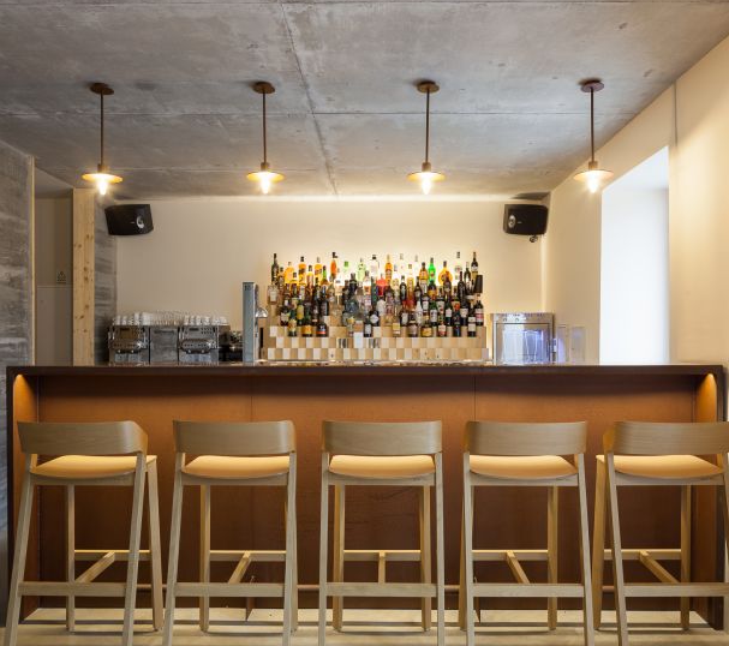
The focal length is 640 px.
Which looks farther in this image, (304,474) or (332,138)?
(332,138)

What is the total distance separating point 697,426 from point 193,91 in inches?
125

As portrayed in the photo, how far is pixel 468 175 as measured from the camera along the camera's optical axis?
18.8 ft

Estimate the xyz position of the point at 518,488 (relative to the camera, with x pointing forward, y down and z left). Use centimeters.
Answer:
(319, 82, -77)

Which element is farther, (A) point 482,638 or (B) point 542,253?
(B) point 542,253

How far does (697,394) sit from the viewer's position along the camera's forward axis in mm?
3152

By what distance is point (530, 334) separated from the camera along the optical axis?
248 inches

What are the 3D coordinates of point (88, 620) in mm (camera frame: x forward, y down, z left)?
(3079, 1414, 1314)

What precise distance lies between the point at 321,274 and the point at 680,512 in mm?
3905

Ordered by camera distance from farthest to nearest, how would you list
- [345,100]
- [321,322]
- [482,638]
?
[321,322], [345,100], [482,638]

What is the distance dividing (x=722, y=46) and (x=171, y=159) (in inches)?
156

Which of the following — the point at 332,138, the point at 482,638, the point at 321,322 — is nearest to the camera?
the point at 482,638

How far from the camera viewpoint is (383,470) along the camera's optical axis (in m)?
2.64

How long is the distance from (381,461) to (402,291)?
3.28m

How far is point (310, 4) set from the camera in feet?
8.98

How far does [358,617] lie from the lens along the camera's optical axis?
306 cm

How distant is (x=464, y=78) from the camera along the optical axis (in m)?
3.56

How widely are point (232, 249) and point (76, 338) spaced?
177 centimetres

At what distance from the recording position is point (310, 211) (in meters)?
6.75

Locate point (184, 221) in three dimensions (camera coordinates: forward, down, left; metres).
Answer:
(6.82, -1.08, 1.92)

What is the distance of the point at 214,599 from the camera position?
3179mm

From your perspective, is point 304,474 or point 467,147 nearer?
point 304,474

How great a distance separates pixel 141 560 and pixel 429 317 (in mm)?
3369
